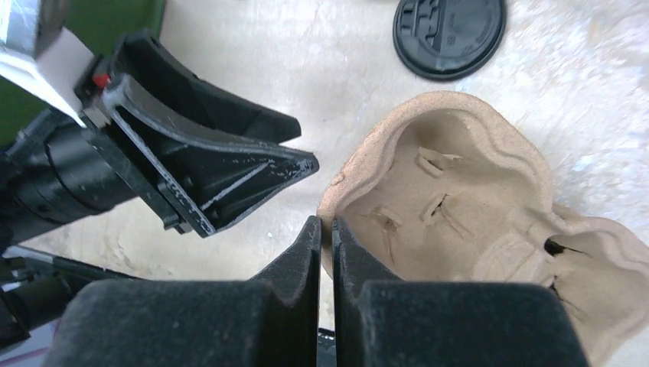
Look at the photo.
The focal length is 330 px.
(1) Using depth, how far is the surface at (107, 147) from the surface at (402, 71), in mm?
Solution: 235 millimeters
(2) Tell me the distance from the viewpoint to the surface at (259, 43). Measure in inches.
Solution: 13.2 inches
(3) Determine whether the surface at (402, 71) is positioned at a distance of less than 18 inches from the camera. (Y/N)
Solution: Y
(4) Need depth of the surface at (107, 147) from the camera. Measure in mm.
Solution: 162 millimeters
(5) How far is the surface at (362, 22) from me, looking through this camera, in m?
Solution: 0.300 meters
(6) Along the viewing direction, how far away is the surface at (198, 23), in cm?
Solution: 35.4 centimeters
